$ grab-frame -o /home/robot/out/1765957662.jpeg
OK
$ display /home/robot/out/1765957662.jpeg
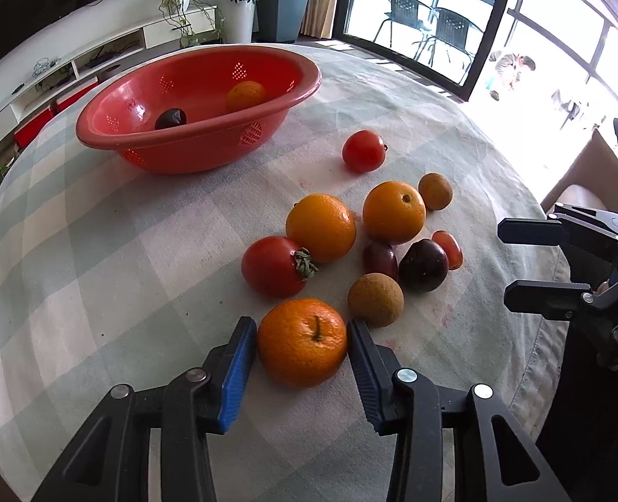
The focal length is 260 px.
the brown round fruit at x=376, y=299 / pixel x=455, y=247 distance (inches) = 3
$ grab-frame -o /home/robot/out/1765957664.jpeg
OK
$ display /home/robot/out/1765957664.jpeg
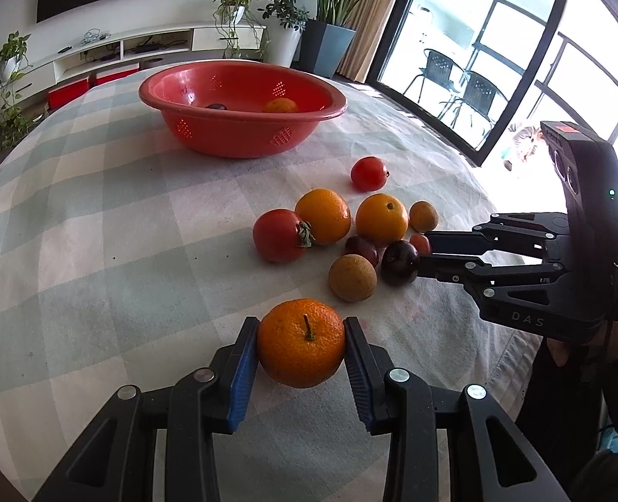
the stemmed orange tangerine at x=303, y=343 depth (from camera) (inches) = 4
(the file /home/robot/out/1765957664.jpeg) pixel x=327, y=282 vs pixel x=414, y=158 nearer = pixel x=327, y=282
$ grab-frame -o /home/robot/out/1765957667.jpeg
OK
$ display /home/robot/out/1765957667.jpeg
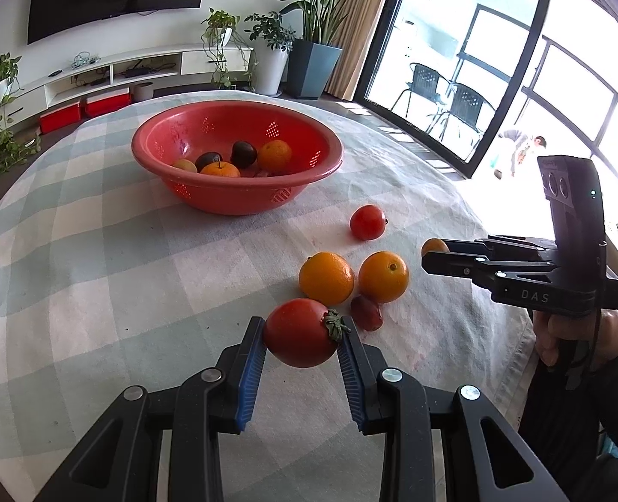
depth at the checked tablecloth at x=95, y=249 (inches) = 6
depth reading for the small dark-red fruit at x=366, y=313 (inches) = 7
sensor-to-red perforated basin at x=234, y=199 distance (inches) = 7
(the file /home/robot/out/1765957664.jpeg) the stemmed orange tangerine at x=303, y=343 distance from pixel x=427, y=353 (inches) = 4
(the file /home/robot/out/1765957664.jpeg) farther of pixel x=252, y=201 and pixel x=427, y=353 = pixel x=252, y=201
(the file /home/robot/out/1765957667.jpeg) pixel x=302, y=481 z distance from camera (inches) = 4
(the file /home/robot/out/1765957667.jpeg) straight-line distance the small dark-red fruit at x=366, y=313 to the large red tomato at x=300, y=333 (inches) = 3
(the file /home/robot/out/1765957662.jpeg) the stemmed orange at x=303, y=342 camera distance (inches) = 4
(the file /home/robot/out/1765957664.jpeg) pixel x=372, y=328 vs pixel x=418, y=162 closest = pixel x=372, y=328
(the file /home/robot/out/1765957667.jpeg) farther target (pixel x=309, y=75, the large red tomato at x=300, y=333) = pixel x=309, y=75
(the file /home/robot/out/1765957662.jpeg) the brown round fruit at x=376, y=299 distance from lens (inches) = 5
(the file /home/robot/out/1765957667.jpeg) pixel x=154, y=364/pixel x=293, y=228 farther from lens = pixel x=293, y=228
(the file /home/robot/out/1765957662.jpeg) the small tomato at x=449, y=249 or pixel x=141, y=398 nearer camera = pixel x=141, y=398
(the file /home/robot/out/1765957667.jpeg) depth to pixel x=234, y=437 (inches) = 4
